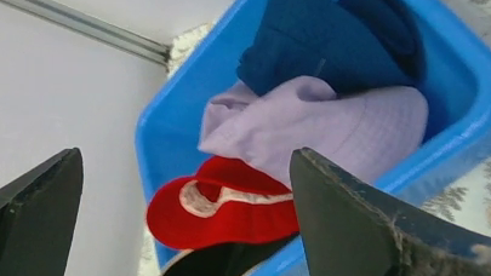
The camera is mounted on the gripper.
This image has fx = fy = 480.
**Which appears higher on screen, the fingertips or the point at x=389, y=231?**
the fingertips

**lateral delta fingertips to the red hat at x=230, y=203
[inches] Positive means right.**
1.7

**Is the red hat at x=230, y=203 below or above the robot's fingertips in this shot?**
below

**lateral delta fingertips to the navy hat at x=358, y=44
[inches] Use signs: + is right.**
6.7

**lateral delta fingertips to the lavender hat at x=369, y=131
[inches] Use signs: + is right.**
6.5

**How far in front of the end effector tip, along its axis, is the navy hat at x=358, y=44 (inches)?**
10.5

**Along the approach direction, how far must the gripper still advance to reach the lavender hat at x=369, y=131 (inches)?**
6.9

